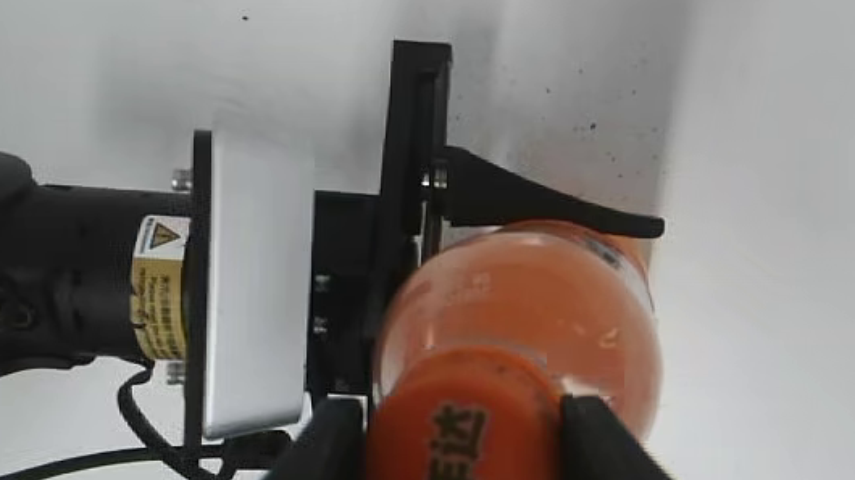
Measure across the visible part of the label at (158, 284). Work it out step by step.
True size: about 4.3 cm
Endpoints: (156, 358), (161, 217)
Size in the image = sqrt((161 - 156)^2 + (358 - 217)^2) = 141 px
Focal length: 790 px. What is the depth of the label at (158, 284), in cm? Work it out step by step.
Distance from the camera = focal length * true size / size in the image = 790 * 4.3 / 141 = 24.1 cm
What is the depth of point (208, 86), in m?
0.37
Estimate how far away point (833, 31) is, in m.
0.31
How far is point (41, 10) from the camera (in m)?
0.38
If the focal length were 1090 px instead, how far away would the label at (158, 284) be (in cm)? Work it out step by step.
Distance from the camera = focal length * true size / size in the image = 1090 * 4.3 / 141 = 33.2 cm
